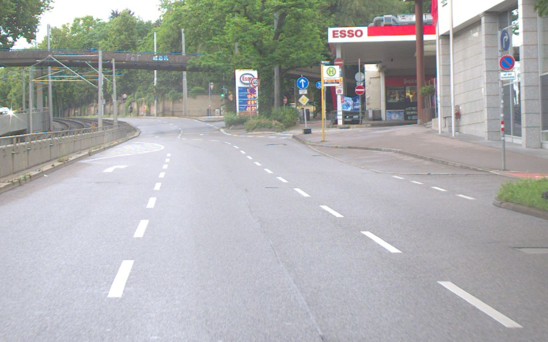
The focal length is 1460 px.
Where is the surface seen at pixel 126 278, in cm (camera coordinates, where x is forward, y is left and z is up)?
(1333, 135, -97)

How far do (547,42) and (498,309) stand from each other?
39.9m

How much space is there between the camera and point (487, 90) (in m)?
61.0

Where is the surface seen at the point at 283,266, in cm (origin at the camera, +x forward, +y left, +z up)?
(1466, -10, -95)

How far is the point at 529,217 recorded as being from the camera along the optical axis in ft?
70.1

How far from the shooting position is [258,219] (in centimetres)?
2056

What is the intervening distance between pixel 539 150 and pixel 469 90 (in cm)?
2035

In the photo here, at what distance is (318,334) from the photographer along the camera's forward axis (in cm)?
1010

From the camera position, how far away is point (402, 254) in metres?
15.7

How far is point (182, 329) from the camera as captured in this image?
33.5 ft

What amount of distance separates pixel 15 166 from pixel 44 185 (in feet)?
12.3

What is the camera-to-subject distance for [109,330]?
1020 centimetres

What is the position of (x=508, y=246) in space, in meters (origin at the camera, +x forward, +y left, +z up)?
(17.01, -2.72, -0.87)

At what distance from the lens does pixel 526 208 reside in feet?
77.2

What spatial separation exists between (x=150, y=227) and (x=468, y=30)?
4762 cm

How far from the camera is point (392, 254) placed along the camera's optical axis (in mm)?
15849
